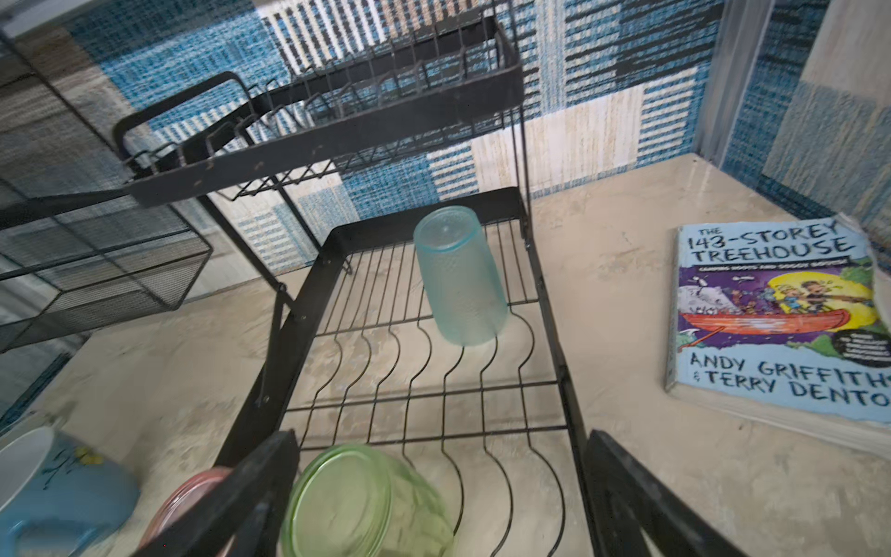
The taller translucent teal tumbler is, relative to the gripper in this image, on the right.
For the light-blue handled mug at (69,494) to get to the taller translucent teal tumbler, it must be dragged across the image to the right.
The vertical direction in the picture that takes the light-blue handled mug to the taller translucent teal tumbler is up.
